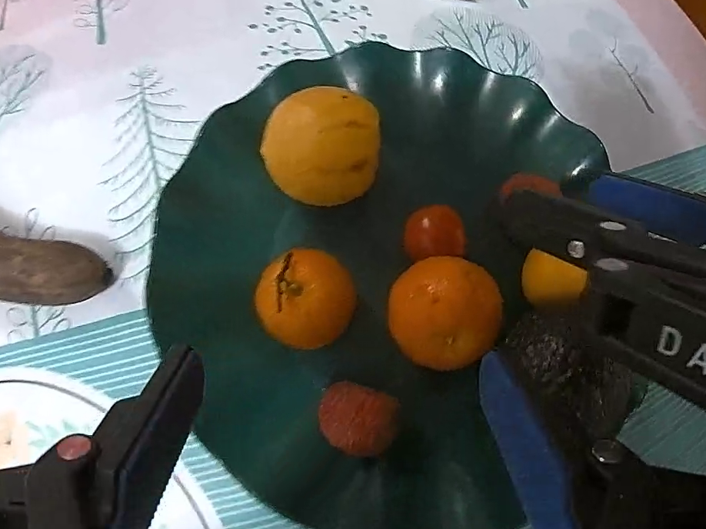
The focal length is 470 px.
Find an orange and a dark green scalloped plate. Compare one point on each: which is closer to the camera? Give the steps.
Orange: pixel (443, 303), depth ≈ 16.4 cm
Dark green scalloped plate: pixel (460, 126), depth ≈ 23.6 cm
Compare the depths: 16.4 < 23.6
Closer: orange
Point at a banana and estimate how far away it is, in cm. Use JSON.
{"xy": [7, 268], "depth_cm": 17.3}
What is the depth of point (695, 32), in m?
0.32
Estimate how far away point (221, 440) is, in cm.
16.1
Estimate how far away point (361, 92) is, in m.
0.23
